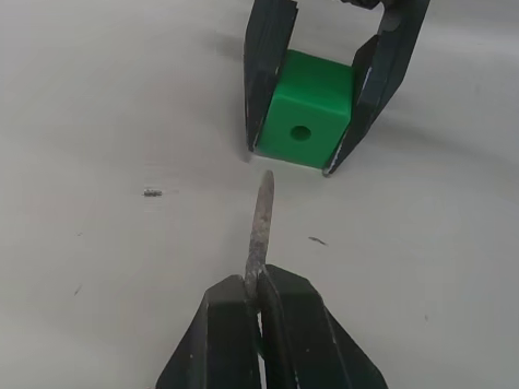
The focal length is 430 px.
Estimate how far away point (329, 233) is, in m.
0.165
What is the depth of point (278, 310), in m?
0.074
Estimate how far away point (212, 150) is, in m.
0.183
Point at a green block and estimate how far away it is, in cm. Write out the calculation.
Pixel: (307, 120)
Endpoints: (294, 162), (325, 60)
Span in pixels = √((325 − 294)² + (162 − 60)²) = 107 px
Real span ≈ 4.0 cm
Distance = focal length × real span ÷ span in pixels = 430 × 4.0 ÷ 107 = 16.1 cm
